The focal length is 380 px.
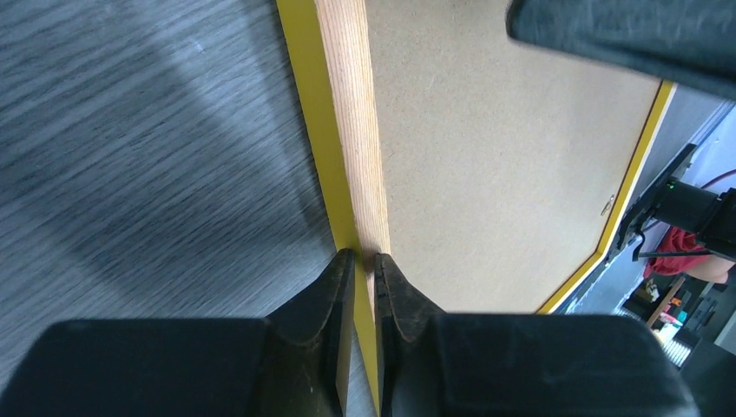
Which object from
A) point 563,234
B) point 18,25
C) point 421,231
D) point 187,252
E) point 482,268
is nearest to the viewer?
point 18,25

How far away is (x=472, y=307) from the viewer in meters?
0.272

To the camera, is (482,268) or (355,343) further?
(482,268)

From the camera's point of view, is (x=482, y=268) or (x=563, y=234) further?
(x=563, y=234)

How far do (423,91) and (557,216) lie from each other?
212mm

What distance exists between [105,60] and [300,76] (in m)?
0.047

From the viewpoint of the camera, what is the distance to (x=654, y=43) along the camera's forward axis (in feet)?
0.257

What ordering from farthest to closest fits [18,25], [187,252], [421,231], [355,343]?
[355,343] > [421,231] > [187,252] > [18,25]

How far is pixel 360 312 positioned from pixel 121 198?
0.361 feet

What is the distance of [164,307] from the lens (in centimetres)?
12.0

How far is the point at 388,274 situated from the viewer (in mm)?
114

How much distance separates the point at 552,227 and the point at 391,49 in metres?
0.239

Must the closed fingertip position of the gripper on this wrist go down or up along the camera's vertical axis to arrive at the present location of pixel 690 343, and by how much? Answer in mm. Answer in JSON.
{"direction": "down", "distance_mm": 1102}

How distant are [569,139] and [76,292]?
0.878ft

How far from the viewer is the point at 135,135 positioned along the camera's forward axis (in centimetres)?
9.3

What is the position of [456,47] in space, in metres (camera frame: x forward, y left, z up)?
(0.142, -0.034, 0.062)

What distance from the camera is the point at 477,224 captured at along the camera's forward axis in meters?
0.217

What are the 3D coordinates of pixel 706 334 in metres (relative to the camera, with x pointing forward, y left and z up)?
(3.140, -2.870, -1.040)

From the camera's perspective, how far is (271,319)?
0.081 meters

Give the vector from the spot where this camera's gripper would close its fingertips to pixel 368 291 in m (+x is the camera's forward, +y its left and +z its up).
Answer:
(0.007, -0.003, -0.016)

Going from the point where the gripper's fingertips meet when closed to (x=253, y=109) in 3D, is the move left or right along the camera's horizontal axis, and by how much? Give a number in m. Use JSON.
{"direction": "left", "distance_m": 0.031}

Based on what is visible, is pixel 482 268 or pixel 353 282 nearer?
pixel 353 282

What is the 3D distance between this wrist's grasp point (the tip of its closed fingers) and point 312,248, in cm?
2.0

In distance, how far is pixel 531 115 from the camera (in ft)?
0.660

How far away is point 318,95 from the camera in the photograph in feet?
0.350

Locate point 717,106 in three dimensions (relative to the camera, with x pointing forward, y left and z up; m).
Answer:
(0.577, -0.543, 0.162)

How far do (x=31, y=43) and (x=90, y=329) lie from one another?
73mm
